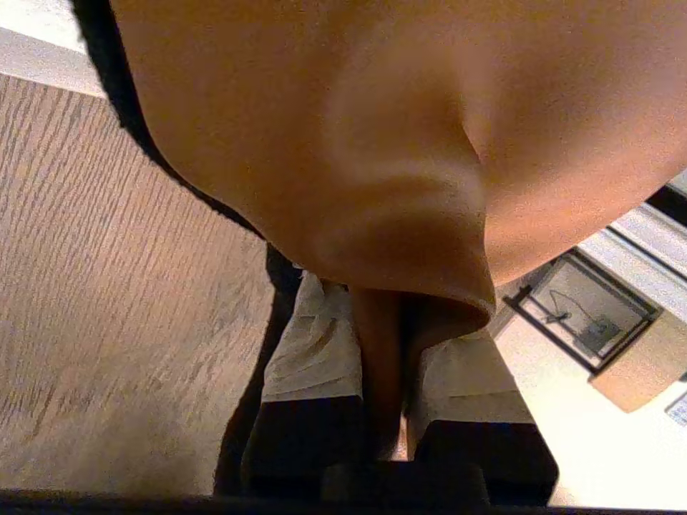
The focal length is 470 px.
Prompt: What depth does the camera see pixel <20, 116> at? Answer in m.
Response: approx. 0.199 m

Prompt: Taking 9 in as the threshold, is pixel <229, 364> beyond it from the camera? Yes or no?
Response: yes

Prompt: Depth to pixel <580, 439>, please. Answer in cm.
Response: approx. 243.1 cm

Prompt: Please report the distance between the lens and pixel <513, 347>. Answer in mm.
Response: approx. 2632 mm

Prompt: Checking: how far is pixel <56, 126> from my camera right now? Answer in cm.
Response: approx. 21.3 cm

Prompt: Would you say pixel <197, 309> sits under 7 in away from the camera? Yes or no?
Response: no

